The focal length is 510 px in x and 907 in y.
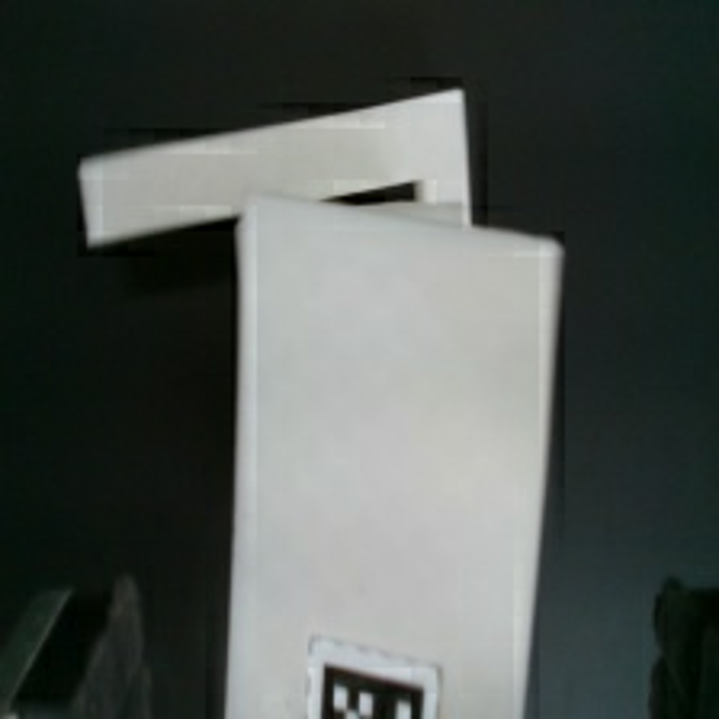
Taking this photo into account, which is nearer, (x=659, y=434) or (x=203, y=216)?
(x=203, y=216)

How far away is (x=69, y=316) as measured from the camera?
0.254 metres

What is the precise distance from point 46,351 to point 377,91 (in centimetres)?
18.0

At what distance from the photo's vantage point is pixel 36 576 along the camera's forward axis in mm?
265

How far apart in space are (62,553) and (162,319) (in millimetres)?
88

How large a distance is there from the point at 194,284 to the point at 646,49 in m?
0.235

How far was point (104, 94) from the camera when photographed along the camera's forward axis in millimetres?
245

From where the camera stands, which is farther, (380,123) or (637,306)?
(637,306)

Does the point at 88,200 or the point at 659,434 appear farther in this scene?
the point at 659,434

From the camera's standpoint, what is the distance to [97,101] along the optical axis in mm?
245

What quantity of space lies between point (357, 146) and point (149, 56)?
0.108 metres

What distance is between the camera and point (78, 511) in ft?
0.863

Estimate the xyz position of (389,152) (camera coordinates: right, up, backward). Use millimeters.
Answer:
(11, 49, -218)

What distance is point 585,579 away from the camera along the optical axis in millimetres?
278

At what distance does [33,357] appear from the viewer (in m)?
0.255

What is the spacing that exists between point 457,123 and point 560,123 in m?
0.070

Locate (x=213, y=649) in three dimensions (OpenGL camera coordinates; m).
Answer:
(-0.081, -0.090, -0.273)

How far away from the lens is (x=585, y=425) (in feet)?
0.885

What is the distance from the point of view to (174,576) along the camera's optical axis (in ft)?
0.881

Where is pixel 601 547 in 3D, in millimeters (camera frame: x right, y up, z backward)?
(129, -59, -276)

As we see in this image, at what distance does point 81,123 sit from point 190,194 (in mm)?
70
